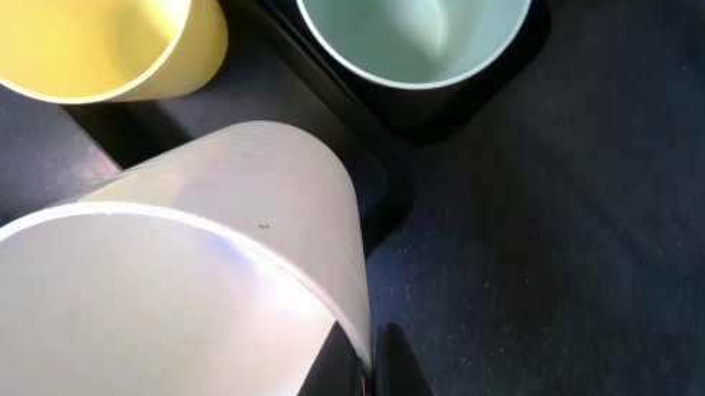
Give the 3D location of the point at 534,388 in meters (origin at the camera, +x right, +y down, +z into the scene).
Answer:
(0.097, 0.101, 0.249)

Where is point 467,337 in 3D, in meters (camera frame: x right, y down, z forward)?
(0.060, 0.072, 0.244)

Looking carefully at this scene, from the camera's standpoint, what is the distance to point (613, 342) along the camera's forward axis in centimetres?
24.6

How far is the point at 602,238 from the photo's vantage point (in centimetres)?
23.9

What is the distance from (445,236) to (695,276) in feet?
0.45

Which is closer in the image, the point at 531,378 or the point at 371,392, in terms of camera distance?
the point at 371,392

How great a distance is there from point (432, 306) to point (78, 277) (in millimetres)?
173

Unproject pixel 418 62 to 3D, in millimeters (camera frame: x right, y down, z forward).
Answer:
(31, -64, 220)

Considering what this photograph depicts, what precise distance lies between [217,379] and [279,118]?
0.435 feet

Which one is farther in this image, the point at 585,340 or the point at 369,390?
the point at 585,340

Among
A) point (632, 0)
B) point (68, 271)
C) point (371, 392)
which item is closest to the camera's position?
point (371, 392)

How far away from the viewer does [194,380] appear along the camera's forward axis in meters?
0.12

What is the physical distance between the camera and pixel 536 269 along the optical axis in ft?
0.79

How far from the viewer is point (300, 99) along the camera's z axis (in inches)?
8.86

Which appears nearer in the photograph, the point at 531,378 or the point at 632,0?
the point at 632,0

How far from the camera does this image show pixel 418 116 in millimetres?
227

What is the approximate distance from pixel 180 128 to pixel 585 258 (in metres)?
0.21

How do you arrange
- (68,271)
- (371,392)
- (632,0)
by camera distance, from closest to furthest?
(371,392)
(68,271)
(632,0)

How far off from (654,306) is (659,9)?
0.499 ft

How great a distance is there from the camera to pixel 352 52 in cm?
21.2

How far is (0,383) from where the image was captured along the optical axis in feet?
0.30

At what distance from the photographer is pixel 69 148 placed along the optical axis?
22.6 cm

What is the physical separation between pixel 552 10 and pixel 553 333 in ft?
0.54
